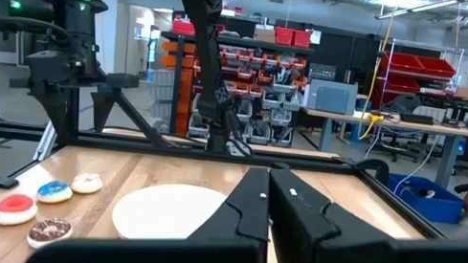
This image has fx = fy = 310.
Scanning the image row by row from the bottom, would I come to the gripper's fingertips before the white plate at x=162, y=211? No.
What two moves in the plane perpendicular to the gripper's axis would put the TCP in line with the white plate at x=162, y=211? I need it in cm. Left by 13.3 cm, then down by 25.3 cm.
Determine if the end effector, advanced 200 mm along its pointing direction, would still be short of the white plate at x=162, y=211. Yes.
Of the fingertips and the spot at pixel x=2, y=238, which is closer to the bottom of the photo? The spot at pixel x=2, y=238.
